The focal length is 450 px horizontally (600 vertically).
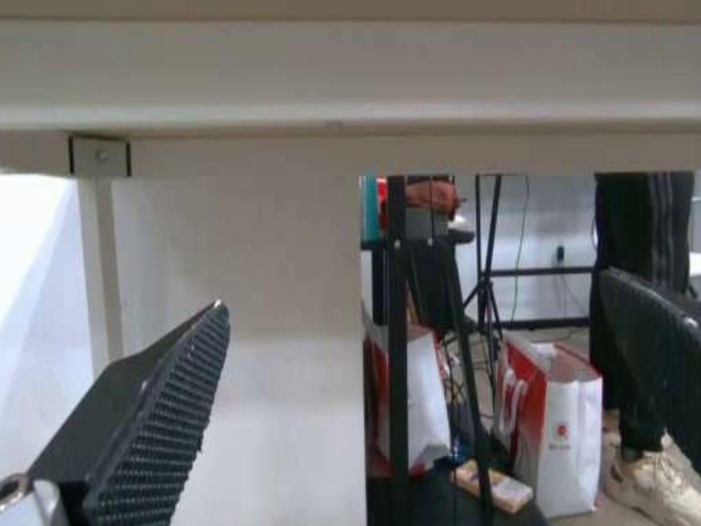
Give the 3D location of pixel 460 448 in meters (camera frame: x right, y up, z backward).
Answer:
(0.315, -0.396, -1.256)

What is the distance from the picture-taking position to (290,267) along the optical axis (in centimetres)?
84.1

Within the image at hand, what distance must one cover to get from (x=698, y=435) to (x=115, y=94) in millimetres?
294

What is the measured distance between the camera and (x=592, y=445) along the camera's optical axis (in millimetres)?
1125

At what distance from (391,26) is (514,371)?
1.15m

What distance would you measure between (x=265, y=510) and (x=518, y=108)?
0.79 meters

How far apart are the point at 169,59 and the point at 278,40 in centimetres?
6.5

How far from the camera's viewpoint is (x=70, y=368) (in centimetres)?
84.6

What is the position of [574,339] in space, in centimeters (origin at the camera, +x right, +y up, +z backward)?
(140.9, -36.2, -272.2)

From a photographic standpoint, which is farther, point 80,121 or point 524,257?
point 524,257

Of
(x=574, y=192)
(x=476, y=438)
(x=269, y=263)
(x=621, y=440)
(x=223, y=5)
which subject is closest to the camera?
(x=223, y=5)

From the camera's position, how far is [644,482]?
113.1 cm

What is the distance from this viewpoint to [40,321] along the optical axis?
0.84 meters

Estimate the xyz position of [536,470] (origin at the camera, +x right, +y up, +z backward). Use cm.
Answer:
(48.0, -40.0, -112.0)

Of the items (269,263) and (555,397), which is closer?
(269,263)

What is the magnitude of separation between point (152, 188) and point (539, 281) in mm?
2647

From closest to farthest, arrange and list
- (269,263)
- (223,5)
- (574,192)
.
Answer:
(223,5) < (269,263) < (574,192)

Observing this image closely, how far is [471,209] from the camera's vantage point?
271.5 cm

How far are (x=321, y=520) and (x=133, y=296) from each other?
47.9 cm

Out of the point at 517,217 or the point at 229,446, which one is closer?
the point at 229,446

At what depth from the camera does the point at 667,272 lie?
3.812ft

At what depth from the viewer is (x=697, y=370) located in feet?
0.26

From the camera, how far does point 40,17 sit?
0.26 meters
